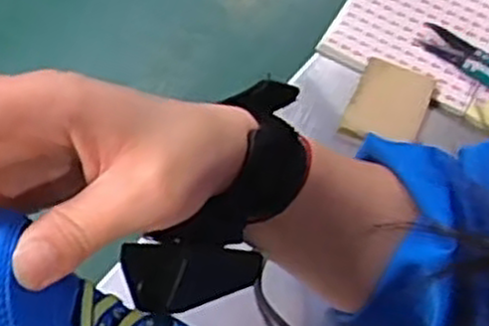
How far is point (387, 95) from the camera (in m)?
0.524
